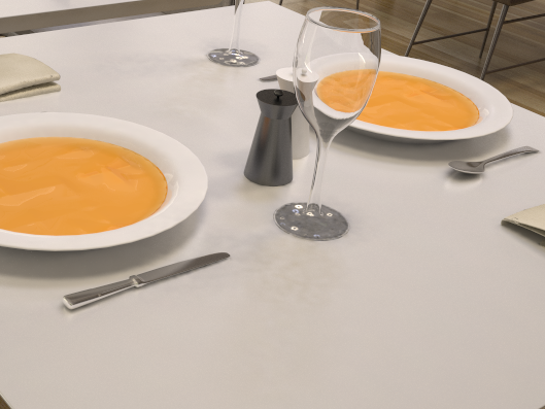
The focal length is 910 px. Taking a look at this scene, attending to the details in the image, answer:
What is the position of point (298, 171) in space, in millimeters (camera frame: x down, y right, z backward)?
(-40, 31, -1111)

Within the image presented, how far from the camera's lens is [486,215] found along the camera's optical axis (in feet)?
3.50

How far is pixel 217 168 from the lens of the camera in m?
1.09

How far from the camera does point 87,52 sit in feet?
4.59

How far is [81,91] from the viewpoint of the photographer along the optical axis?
4.13ft

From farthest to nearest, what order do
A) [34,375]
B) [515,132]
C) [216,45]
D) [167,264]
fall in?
[216,45] → [515,132] → [167,264] → [34,375]

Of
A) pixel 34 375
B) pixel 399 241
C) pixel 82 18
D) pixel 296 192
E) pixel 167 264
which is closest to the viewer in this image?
pixel 34 375

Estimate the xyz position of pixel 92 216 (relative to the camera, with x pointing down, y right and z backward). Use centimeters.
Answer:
(1, -18, -92)

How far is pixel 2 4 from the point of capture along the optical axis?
156 cm

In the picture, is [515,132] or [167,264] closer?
[167,264]

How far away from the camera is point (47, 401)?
0.70 meters

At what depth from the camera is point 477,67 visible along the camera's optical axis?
3.96 metres

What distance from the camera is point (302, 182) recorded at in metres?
1.09

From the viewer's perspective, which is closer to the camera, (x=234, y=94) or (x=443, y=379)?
(x=443, y=379)

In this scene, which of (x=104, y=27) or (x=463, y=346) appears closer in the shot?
(x=463, y=346)

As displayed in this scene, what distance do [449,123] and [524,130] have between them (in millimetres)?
130

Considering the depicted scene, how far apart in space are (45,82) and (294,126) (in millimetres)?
371

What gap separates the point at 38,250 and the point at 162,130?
0.33 meters

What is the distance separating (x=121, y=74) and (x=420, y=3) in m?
3.69

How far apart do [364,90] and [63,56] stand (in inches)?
25.0

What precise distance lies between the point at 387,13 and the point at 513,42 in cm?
62

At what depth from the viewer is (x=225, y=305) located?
2.77 ft

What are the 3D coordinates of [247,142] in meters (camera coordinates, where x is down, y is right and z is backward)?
(-0.08, -0.03, -1.17)
